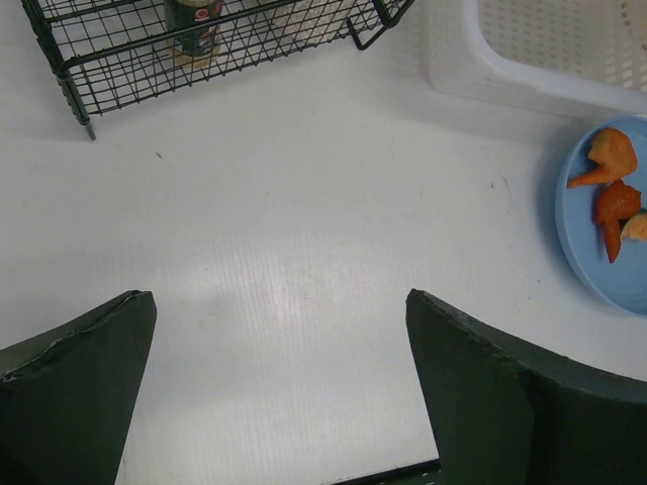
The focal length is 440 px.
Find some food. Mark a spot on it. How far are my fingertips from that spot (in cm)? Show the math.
Where the fingertips would meet: at (278, 301), depth ≈ 14.9 cm
Food: at (612, 152), depth ≈ 42.0 cm
Forward = object depth − fingertip depth = 42.0 − 14.9 = 27.1 cm
Right of the fingertips ≈ 32.0 cm
Down from the fingertips ≈ -11.0 cm
Total distance = √(forward² + right² + down²) = √(27.1² + 32.0² + (-11.0)²) = 43.4 cm
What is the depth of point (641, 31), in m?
0.425
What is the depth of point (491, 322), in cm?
40.0
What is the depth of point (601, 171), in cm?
42.5
